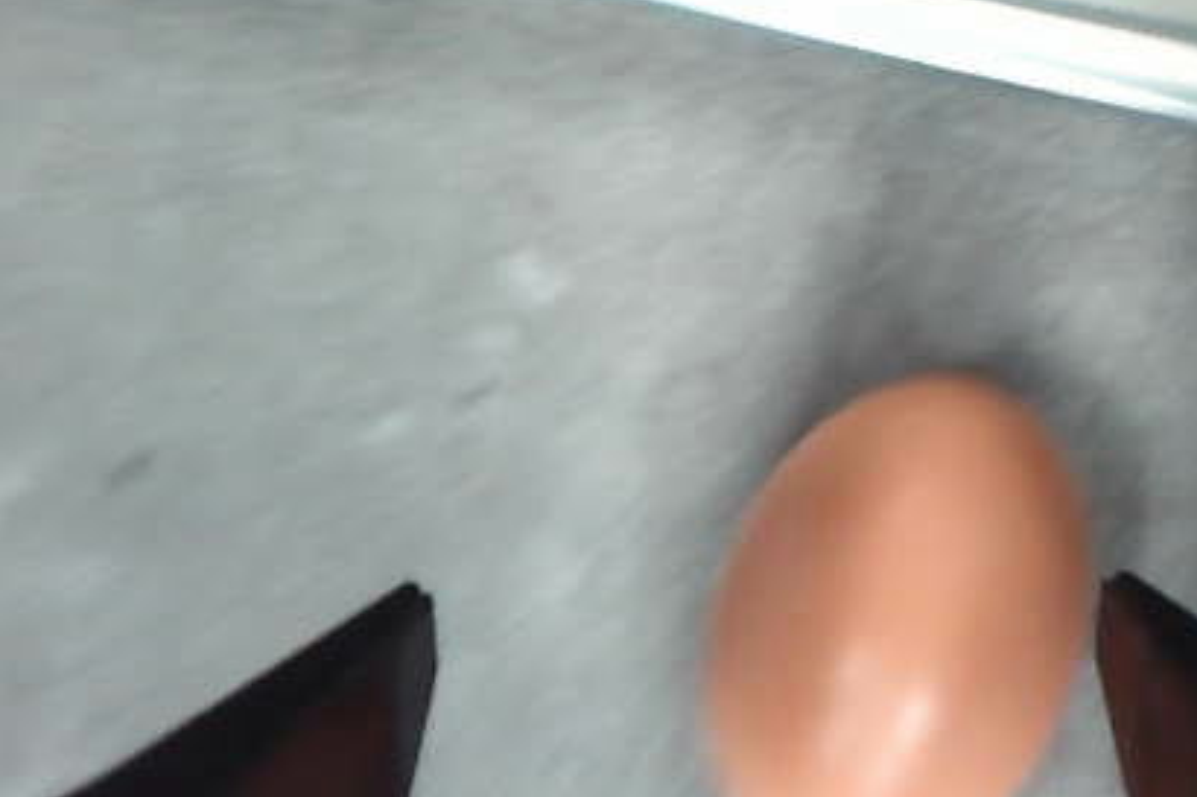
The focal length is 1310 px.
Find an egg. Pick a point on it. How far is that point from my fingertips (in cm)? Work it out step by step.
Where the fingertips would meet: at (775, 621), depth ≈ 12.3 cm
Egg: at (900, 626), depth ≈ 14.6 cm
Ahead = object depth - fingertip depth = 14.6 - 12.3 = 2.3 cm
Right of the fingertips ≈ 1.4 cm
Down from the fingertips ≈ 0.6 cm
Distance = √(ahead² + right² + down²) = √(2.3² + 1.4² + 0.6²) = 2.8 cm
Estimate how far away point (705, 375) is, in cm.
19.5
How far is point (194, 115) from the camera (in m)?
0.223
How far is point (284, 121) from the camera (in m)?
0.219
